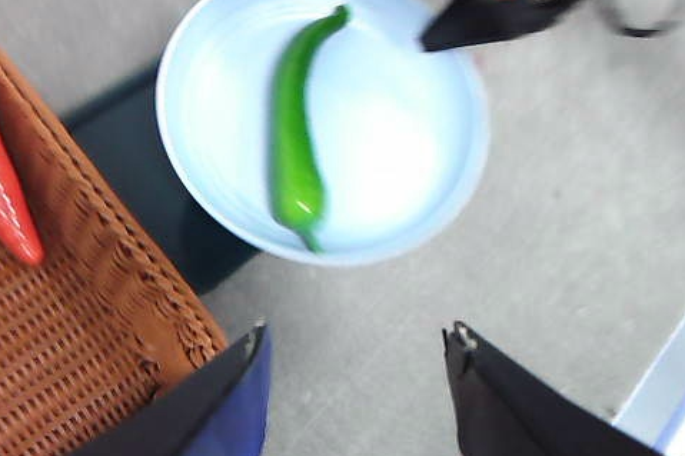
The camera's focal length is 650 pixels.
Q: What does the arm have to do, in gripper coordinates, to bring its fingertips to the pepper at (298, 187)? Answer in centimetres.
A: Left by 3.8 cm, down by 4.9 cm, forward by 26.0 cm.
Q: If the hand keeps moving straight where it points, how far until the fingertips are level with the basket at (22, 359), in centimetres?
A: About 21.9 cm.
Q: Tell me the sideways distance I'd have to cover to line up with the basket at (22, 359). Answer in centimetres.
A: Left by 19.7 cm.
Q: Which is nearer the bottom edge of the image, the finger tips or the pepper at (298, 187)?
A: The finger tips.
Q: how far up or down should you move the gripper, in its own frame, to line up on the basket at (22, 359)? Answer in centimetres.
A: Down by 14.0 cm.
